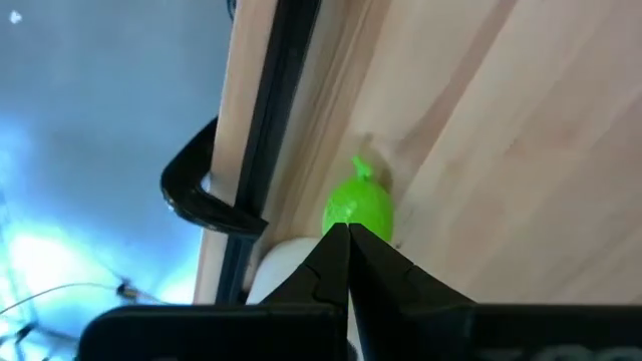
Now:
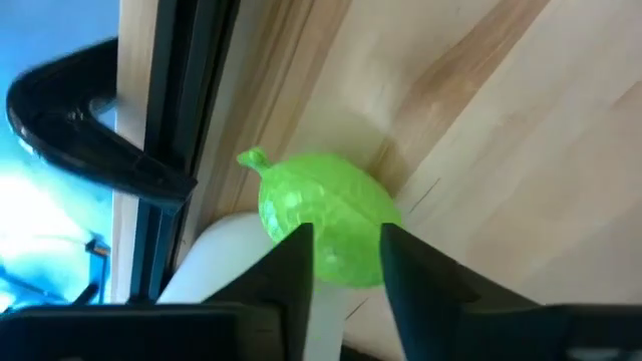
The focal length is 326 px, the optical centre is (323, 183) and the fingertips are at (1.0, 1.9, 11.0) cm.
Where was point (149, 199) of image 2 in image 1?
[240, 235]
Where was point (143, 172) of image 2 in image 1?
[235, 220]
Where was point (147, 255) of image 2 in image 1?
[230, 275]
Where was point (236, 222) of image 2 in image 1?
[287, 247]
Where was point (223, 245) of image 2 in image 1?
[284, 262]
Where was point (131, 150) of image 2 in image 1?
[227, 207]
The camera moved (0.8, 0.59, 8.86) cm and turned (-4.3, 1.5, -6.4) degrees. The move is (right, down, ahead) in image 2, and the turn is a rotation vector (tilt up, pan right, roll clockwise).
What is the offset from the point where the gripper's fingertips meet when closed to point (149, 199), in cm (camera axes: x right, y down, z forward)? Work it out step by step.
Match in image 1: (240, 235)
Lens distortion: small
With the camera's turn undone = (240, 235) rotated by (4.3, -1.5, 6.4) degrees = (228, 200)
Disparity in x = 228 − 149 = 79 px
Pixels from centre = 228 − 323 = -95 px
Depth = (focal length × move right − pixels from centre × move ahead) / disparity = (326 × 0.8 − (-95) × 8.86) / 79 = (260.8 − (-841.7)) / 79 = 1102.5 / 79 = 14.0 cm
Right of the camera = (x − centre x) × depth / focal length = (149 − 323) × 14.0 / 326 = -7.5 cm
Down from the camera = (y − centre y) × depth / focal length = (199 − 183) × 14.0 / 326 = 0.7 cm
Offset = (right, down, depth) − fingertips = (-7.5, 0.7, 14.0) − (1.0, 1.9, 11.0) = (-8.5, -1.2, 3.0) cm
If I closed now, would that point be between the fingertips? no
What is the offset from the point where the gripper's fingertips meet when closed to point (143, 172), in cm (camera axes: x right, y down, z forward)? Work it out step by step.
Match in image 1: (235, 220)
Lens distortion: small
With the camera's turn undone = (235, 220) rotated by (4.3, -1.5, 6.4) degrees = (224, 185)
Disparity in x = 224 − 143 = 81 px
Pixels from centre = 224 − 323 = -99 px
Depth = (focal length × move right − pixels from centre × move ahead) / disparity = (326 × 0.8 − (-99) × 8.86) / 81 = (260.8 − (-877.14)) / 81 = 1137.94 / 81 = 14.0 cm
Right of the camera = (x − centre x) × depth / focal length = (143 − 323) × 14.0 / 326 = -7.7 cm
Down from the camera = (y − centre y) × depth / focal length = (172 − 183) × 14.0 / 326 = -0.5 cm
Offset = (right, down, depth) − fingertips = (-7.7, -0.5, 14.0) − (1.0, 1.9, 11.0) = (-8.7, -2.4, 3.0) cm
If I closed now, would that point be between the fingertips? no
